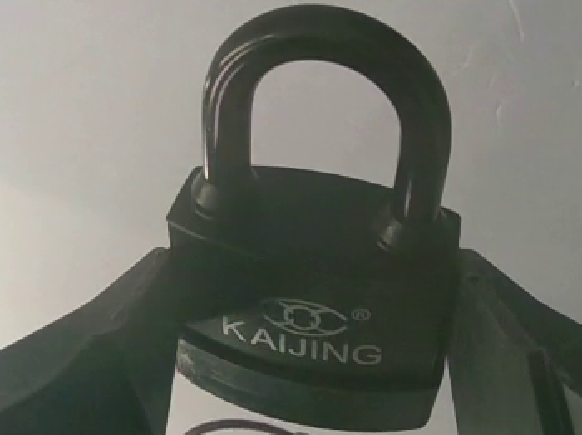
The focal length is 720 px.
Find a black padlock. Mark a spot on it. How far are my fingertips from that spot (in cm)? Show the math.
Where the fingertips would meet: at (289, 257), depth ≈ 14.9 cm
Black padlock: at (313, 254), depth ≈ 12.9 cm
Forward = object depth − fingertip depth = 12.9 − 14.9 = -2.0 cm
Right of the fingertips ≈ 0.5 cm
Down from the fingertips ≈ -0.3 cm
Straight-line distance = √(forward² + right² + down²) = √((-2.0)² + 0.5² + (-0.3)²) = 2.1 cm
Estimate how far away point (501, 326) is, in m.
0.099
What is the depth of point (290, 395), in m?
0.139
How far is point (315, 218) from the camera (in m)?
0.135
